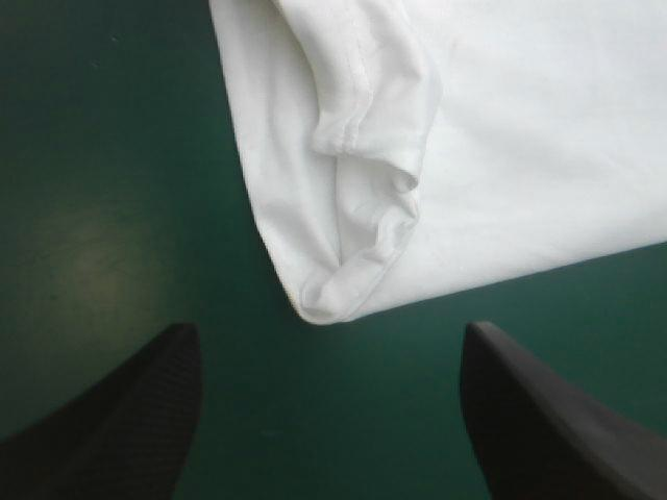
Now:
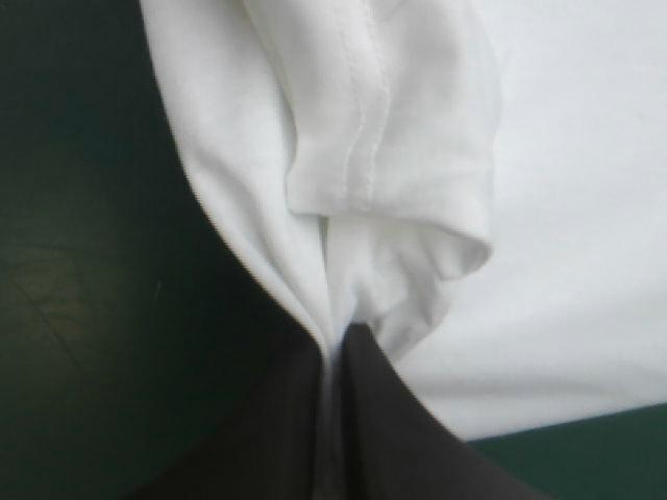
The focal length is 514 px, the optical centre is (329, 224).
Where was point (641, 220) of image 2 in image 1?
[576, 146]
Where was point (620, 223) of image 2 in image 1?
[560, 149]
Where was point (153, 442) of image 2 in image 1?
[237, 330]
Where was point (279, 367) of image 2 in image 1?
on the gripper
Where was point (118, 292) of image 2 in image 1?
[204, 227]
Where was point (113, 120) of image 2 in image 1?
[191, 106]
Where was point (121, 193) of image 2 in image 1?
[200, 157]
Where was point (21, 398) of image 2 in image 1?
[145, 305]
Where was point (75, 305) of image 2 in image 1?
[176, 238]
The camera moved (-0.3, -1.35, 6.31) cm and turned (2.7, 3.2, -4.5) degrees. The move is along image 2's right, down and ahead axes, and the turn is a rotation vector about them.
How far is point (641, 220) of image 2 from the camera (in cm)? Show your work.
In image 1: (576, 146)
Lens distortion: small
Corrected for the turn = (576, 146) rotated by (-2.7, -3.2, 4.5) degrees = (545, 190)
Disparity in x = 545 - 641 = -96 px
Pixels from centre = 545 - 329 = 216 px
Depth = (focal length * move right - pixels from centre * move ahead) / disparity = (514 * (-0.3) - 216 * 6.31) / (-96) = (-154.2 - 1362.96) / (-96) = -1517.16 / (-96) = 15.8 cm
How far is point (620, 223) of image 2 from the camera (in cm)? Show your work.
In image 1: (560, 149)
Lens distortion: small
Corrected for the turn = (560, 149) rotated by (-2.7, -3.2, 4.5) degrees = (529, 192)
Disparity in x = 529 - 620 = -91 px
Pixels from centre = 529 - 329 = 200 px
Depth = (focal length * move right - pixels from centre * move ahead) / disparity = (514 * (-0.3) - 200 * 6.31) / (-91) = (-154.2 - 1262) / (-91) = -1416.2 / (-91) = 15.6 cm
